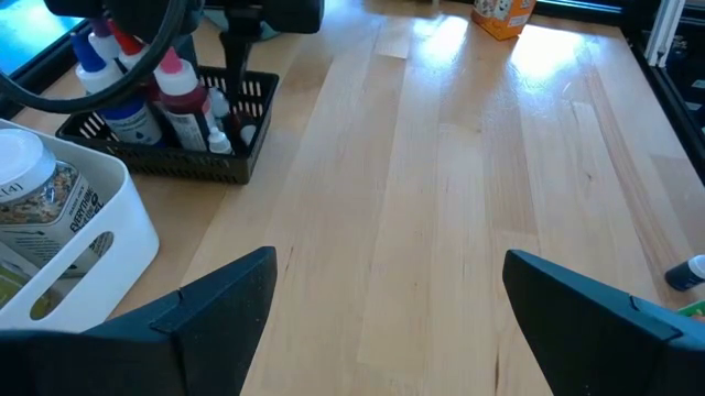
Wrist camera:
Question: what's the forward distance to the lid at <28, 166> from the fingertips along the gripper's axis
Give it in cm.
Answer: 8.6 cm

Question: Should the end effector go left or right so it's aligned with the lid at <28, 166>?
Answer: left

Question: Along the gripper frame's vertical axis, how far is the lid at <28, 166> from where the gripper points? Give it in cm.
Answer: 0.9 cm up

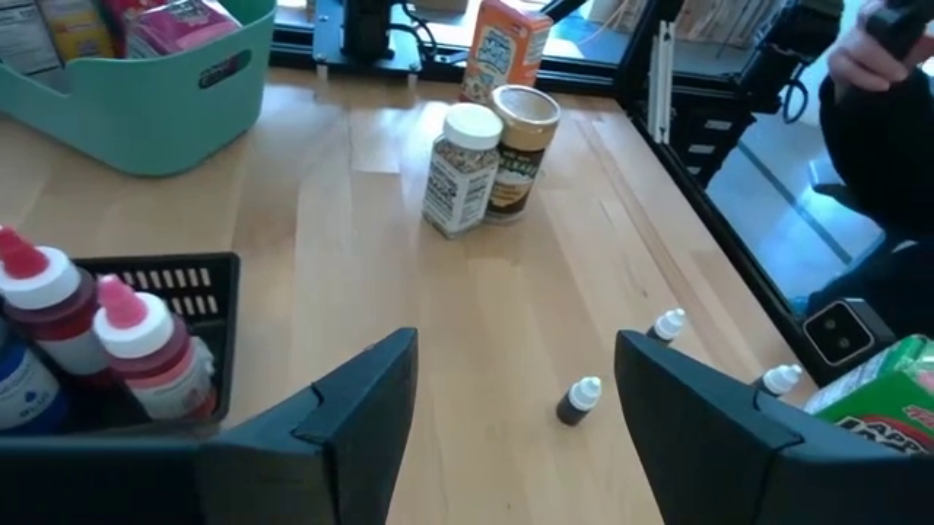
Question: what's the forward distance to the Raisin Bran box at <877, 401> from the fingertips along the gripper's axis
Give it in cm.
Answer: 13.2 cm

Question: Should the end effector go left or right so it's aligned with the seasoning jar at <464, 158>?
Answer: left

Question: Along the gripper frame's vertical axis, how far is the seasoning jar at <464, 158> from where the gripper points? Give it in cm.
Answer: 1.0 cm up

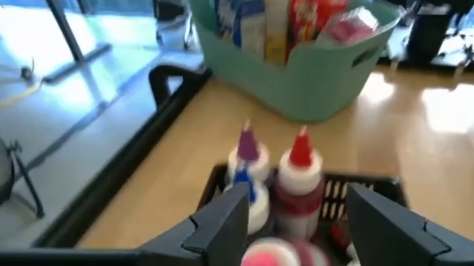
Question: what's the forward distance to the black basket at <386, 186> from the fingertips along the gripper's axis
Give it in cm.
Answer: 11.1 cm

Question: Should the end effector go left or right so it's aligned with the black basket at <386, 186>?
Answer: right

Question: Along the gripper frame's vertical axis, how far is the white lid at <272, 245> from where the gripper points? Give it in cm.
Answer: 4.3 cm down

